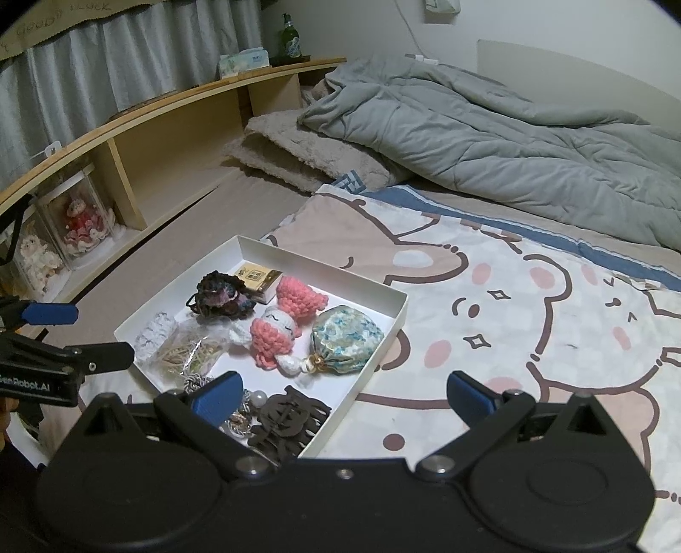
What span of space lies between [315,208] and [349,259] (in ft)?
0.50

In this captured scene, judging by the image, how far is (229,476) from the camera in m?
0.05

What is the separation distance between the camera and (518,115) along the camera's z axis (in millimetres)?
731

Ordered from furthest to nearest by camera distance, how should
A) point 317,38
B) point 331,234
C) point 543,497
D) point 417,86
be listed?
point 317,38, point 417,86, point 331,234, point 543,497

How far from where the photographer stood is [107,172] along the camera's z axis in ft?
1.81

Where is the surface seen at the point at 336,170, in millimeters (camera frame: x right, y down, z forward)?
(-25, -293, 702)

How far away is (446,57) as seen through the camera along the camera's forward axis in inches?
35.53

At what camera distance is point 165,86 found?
75.4 centimetres

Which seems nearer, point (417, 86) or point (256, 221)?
point (256, 221)

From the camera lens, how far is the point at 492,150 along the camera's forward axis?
0.64 metres

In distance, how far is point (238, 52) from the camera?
3.058ft

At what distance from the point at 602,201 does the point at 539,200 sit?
16.5cm

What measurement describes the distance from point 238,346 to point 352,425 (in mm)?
184

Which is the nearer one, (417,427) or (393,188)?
(417,427)

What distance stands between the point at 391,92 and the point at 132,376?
2.725 ft

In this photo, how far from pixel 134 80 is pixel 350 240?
0.91 m

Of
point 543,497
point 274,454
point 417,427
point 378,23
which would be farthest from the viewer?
point 378,23

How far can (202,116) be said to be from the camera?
90.2 cm

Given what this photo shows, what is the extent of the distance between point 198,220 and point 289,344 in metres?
0.50

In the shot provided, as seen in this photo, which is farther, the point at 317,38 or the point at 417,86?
the point at 317,38

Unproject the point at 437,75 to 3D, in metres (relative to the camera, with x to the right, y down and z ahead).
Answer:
(0.271, -0.664, 0.761)

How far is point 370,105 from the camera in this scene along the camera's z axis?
0.66m

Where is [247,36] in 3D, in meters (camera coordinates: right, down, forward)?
(-0.417, -1.088, 0.953)
